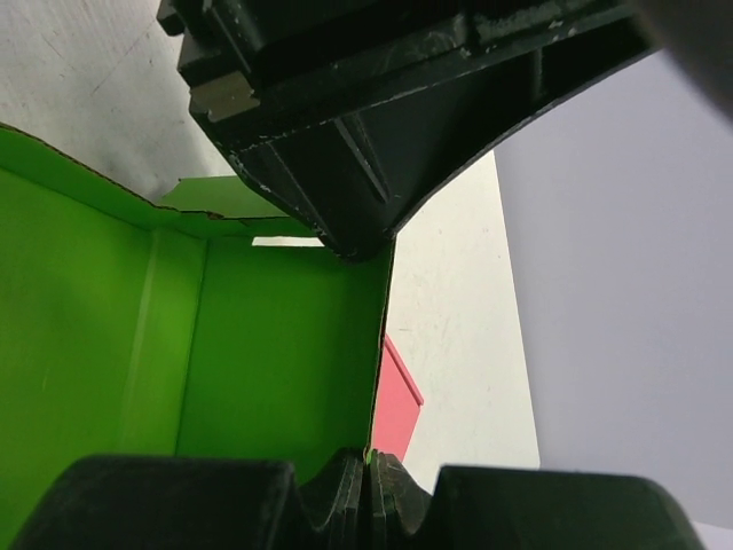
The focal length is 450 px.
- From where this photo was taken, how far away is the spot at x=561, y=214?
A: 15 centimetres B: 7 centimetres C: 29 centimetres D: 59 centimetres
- D
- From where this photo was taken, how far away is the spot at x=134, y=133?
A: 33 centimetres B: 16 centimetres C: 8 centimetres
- B
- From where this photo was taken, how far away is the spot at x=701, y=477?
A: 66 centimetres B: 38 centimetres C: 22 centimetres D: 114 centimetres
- A
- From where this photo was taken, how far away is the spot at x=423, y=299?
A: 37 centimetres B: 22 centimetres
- A
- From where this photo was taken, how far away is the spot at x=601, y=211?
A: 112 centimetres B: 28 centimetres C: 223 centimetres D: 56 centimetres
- D
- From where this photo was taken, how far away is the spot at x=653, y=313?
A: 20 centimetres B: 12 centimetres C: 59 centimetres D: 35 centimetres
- C
